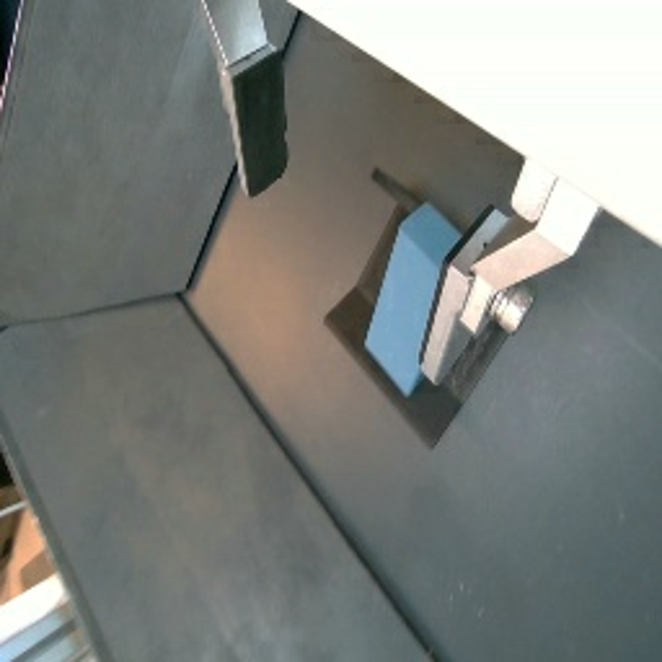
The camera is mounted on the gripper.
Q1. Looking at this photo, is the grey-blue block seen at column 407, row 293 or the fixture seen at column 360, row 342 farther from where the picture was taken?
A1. The fixture

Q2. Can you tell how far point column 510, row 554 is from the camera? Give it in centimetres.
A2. ~31.8 cm

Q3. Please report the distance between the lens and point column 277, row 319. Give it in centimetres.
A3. ~41.7 cm

